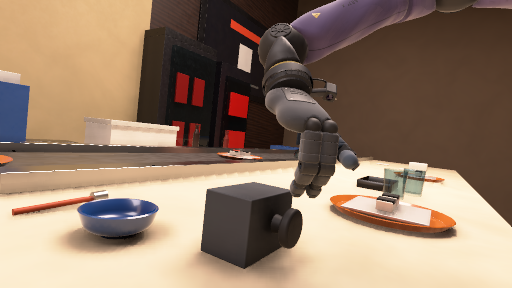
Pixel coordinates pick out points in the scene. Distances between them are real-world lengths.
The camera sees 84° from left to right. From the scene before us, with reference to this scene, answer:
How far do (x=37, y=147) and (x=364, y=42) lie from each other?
16.375 ft

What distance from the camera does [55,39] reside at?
208.2 centimetres

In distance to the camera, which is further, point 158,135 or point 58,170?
point 158,135

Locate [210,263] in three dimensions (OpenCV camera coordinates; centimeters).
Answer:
(-5.3, 13.9, 32.9)

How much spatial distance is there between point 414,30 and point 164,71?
13.100 feet

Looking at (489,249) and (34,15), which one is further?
(34,15)

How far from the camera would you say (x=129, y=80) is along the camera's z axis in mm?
2600

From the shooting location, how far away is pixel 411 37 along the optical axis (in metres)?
4.486

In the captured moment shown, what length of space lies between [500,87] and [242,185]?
490.8 centimetres

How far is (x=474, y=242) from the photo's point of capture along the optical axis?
0.522m

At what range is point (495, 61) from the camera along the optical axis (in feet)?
12.860

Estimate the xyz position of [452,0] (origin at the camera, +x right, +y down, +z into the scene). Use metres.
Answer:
(0.289, -0.211, 0.417)

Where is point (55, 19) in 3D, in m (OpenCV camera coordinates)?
(-1.461, -0.907, 2.069)

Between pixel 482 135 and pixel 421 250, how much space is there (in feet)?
15.011

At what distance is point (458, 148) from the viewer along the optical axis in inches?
162.02

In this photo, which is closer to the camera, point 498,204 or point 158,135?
point 158,135

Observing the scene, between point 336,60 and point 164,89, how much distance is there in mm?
3572

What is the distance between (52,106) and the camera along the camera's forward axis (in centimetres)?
211.2

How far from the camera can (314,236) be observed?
0.461 metres

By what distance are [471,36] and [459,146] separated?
158.5 centimetres

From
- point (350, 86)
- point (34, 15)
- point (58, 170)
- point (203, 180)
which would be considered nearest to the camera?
point (58, 170)

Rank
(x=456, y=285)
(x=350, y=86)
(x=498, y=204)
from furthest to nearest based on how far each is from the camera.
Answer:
(x=350, y=86) → (x=498, y=204) → (x=456, y=285)

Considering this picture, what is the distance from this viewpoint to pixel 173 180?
805 mm
